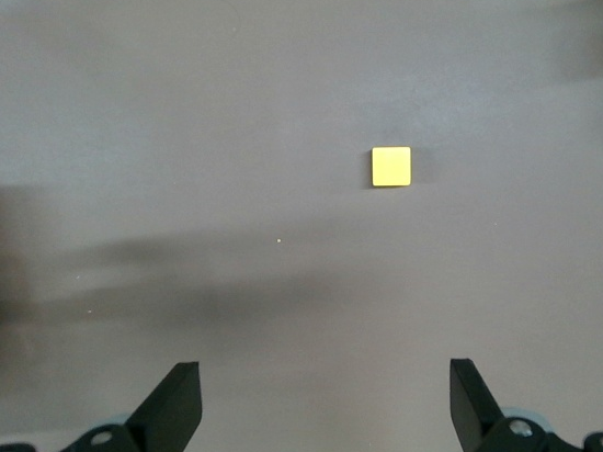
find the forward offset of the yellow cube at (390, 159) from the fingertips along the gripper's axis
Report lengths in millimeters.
405 millimeters.
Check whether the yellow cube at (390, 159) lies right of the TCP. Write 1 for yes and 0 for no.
1
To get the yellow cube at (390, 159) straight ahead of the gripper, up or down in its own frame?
Up.
